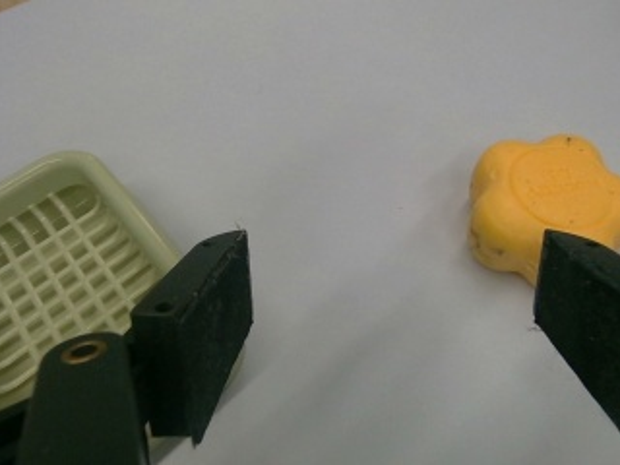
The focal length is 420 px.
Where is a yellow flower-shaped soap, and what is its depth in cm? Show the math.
Position in the image: (543, 185)
Edge pixels: (469, 233), (611, 172)
Size in pixels = sqrt((611 - 469)^2 + (233 - 172)^2) = 155 px
True size ≈ 5.8 cm
Depth = focal length * true size / size in pixels = 420 * 5.8 / 155 = 15.7 cm
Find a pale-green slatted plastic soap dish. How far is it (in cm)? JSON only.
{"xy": [57, 254], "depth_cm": 17.2}
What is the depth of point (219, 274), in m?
0.080
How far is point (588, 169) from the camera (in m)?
0.158
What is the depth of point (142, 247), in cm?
15.8
